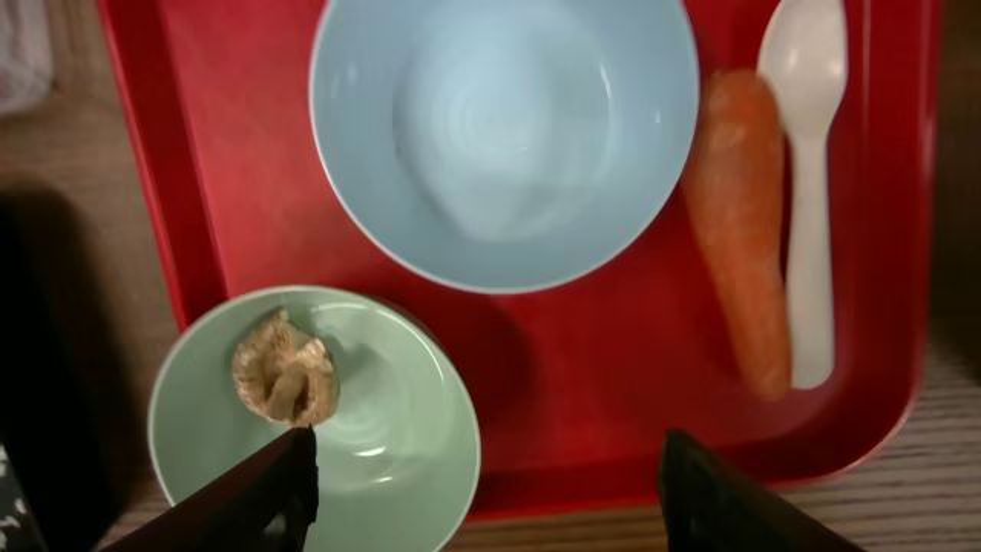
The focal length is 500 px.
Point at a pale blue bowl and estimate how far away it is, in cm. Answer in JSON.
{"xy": [506, 108], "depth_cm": 19.4}
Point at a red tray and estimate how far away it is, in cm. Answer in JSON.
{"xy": [593, 359], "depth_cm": 21.6}
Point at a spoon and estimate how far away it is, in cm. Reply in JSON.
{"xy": [805, 48], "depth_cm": 18.0}
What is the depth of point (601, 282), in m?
0.209
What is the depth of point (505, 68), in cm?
19.0
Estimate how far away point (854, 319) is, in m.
0.210
